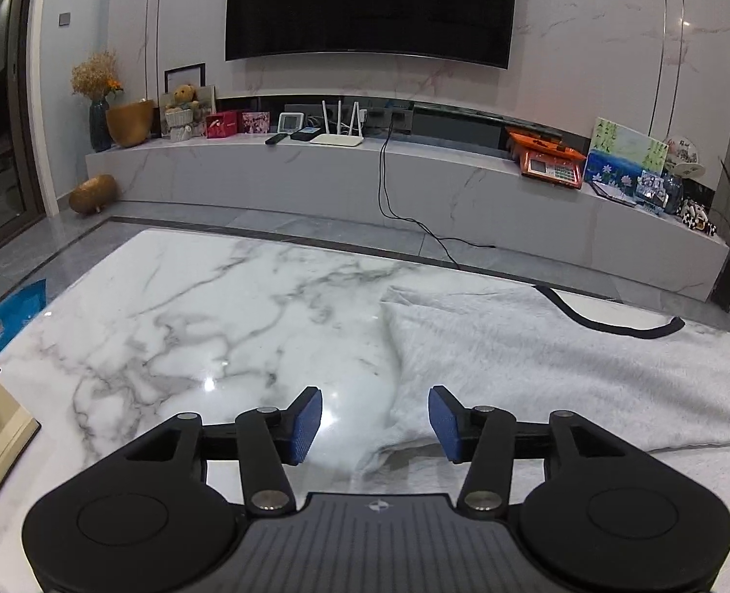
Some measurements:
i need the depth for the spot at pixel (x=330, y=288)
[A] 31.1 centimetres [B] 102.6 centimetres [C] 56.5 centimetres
[A]
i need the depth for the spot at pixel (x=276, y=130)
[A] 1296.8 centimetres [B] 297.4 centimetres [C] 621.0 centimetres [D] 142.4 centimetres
[D]
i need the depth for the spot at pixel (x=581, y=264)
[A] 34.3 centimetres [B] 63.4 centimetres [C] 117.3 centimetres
[C]
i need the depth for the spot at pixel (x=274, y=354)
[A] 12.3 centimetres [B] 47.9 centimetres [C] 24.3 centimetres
[C]
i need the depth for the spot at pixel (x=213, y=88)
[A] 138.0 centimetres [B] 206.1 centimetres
[A]
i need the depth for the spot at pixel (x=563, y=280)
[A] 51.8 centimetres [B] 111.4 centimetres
[B]
